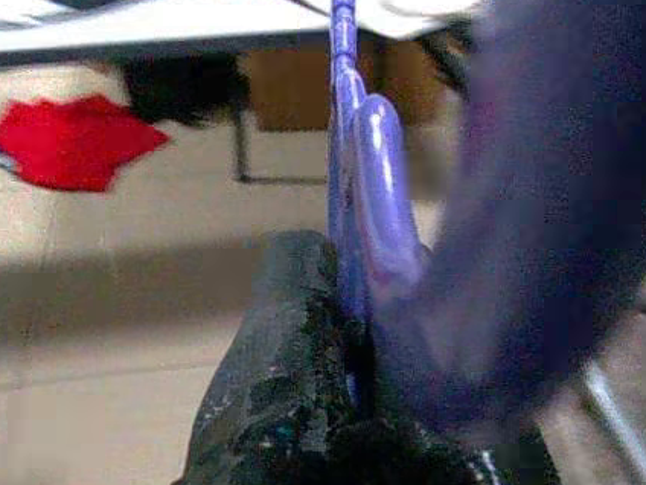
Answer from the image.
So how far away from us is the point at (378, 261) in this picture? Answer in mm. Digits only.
68
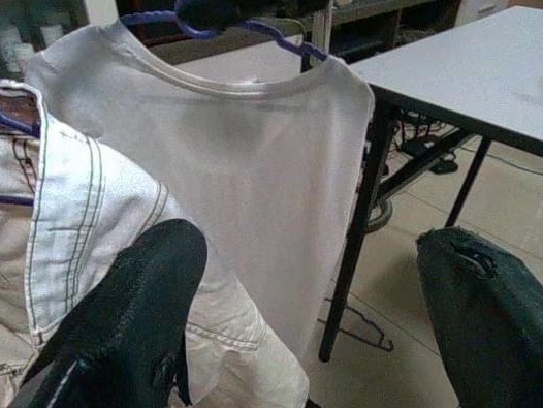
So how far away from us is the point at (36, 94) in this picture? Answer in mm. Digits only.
227
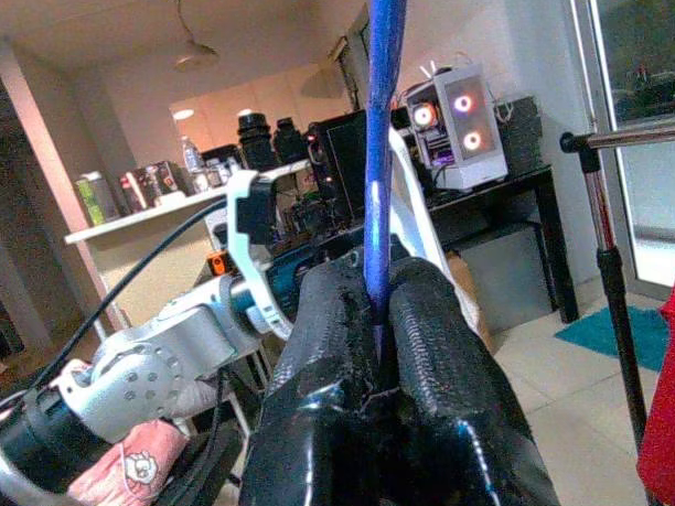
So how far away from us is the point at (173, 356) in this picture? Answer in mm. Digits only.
287
